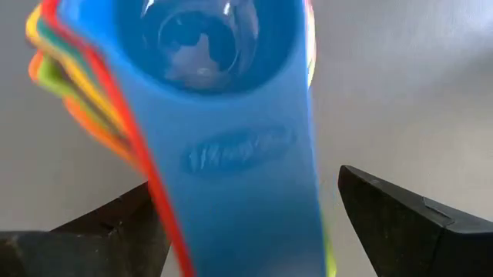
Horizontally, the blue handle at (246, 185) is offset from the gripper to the left.
